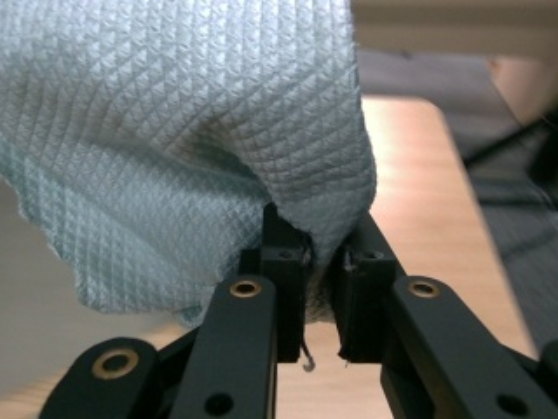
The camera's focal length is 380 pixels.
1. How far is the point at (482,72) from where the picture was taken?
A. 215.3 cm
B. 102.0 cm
A
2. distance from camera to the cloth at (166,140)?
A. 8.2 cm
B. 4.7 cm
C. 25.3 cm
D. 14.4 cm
A
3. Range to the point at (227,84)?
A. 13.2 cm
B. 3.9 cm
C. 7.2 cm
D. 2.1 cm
C
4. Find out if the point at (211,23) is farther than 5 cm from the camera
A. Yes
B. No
A
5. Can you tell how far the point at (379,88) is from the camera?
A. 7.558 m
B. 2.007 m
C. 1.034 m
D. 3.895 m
B
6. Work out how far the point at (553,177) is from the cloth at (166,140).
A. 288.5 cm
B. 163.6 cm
B
